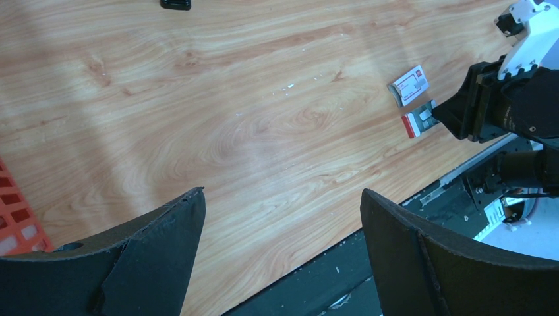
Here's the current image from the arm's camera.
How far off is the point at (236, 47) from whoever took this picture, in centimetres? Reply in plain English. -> The point at (236, 47) appears at a camera distance of 33.8 centimetres.
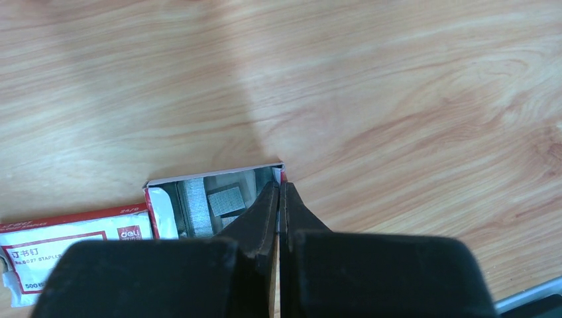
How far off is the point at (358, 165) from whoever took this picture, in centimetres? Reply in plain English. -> The point at (358, 165) appears at a camera distance of 15.9 centimetres.
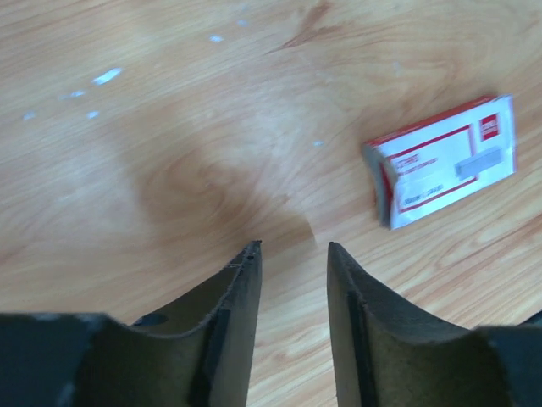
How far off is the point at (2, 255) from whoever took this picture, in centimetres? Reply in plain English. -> The point at (2, 255) appears at a camera distance of 13.0 centimetres.
